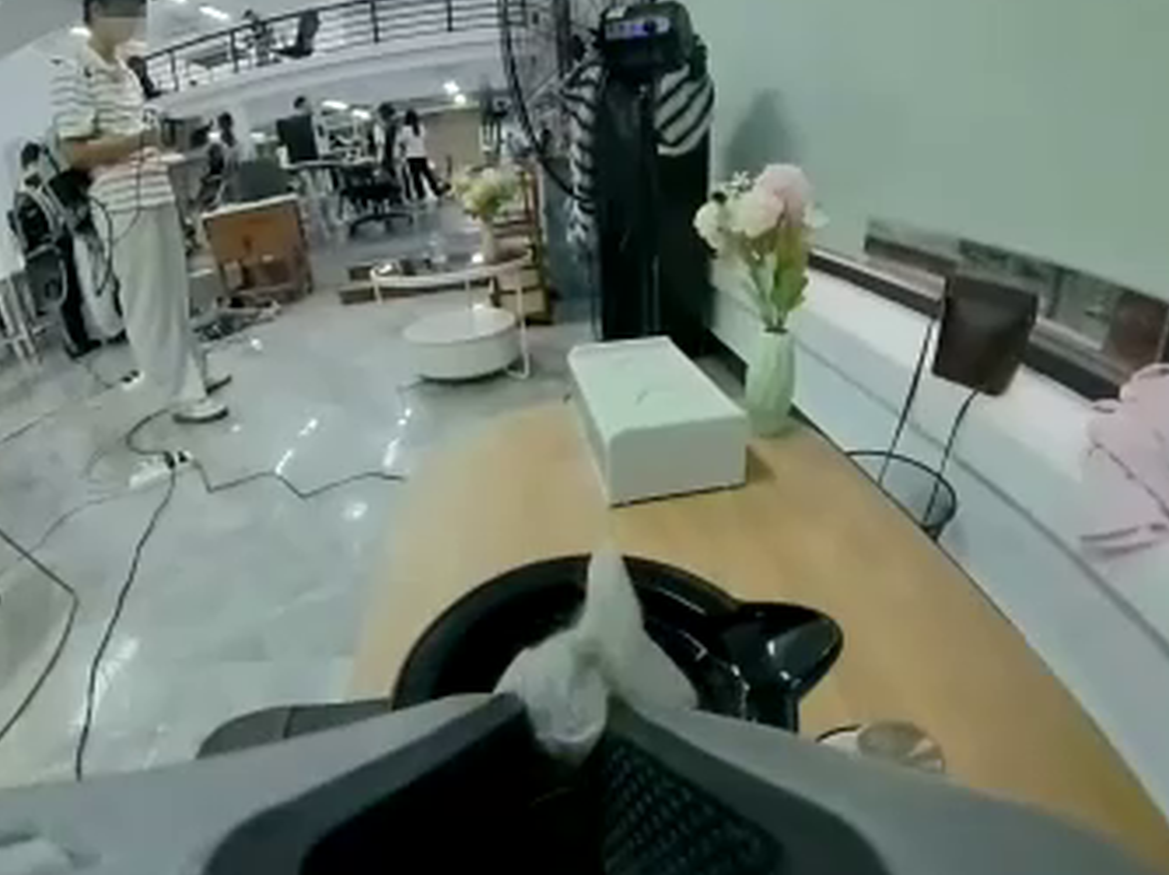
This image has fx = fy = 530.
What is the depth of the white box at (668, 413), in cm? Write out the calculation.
True span: about 15.1 cm
Endpoints: (584, 427), (733, 404)
Span in the image = sqrt((733 - 584)^2 + (427 - 404)^2) = 151 px
Distance = focal length * true span / span in the image = 530 * 15.1 / 151 = 53.0 cm
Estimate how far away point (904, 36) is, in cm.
97.2
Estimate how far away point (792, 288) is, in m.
0.55
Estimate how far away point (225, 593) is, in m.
1.11
